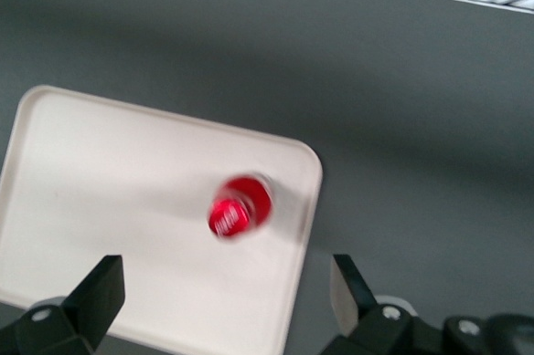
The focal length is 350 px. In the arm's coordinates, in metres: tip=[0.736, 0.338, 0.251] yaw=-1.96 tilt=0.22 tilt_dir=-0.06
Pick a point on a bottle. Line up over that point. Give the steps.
Bottle: pixel (242, 202)
Going straight down, the gripper lands at: (244, 222)
Gap right in the picture ~ -0.002 m
Gap up in the picture ~ 0.014 m
Picture right, in the arm's axes = (cos(yaw), sin(yaw)) = (cos(-1.96), sin(-1.96)) = (-0.379, -0.925)
Picture up, in the arm's axes = (-sin(yaw), cos(yaw)) = (0.925, -0.379)
Move = gap right * picture right + gap up * picture up = -0.002 * (-0.379, -0.925) + 0.014 * (0.925, -0.379) = (0.014, -0.003) m
Goal = tip + move = (0.736, 0.338) + (0.014, -0.003) = (0.750, 0.335) m
Length of the move = sqrt(0.014**2 + (-0.003)**2) = 0.014 m
Lined up already (within 0.02 m)? 0.014 < 0.02, so yes
